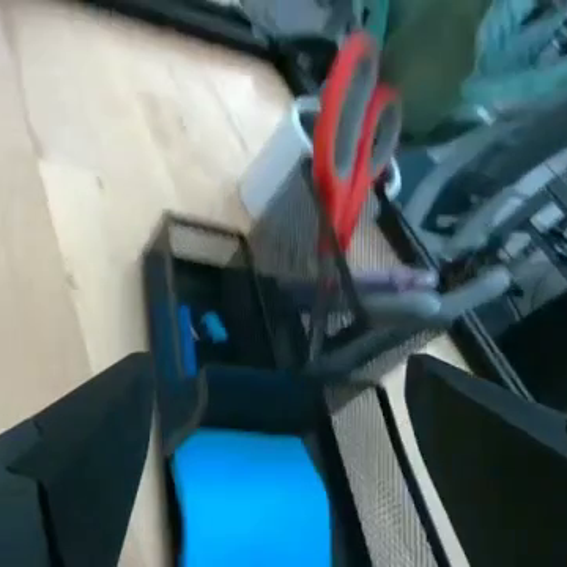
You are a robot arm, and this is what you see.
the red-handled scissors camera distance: 24.2 centimeters.
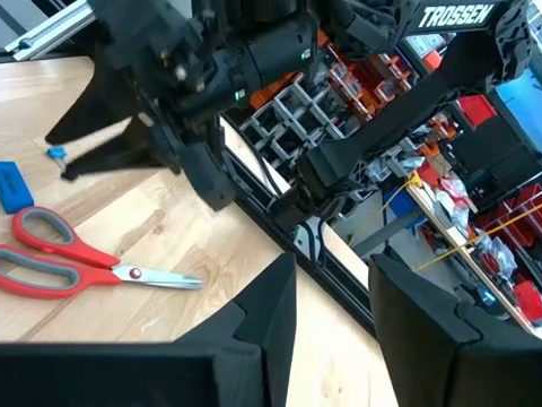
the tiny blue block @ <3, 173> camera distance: 30.3 centimeters.
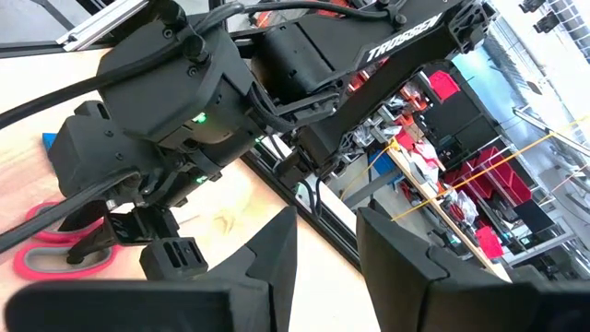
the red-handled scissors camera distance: 25.9 centimeters.
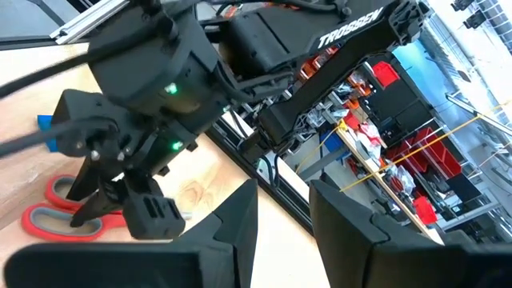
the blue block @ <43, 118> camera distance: 30.1 centimeters.
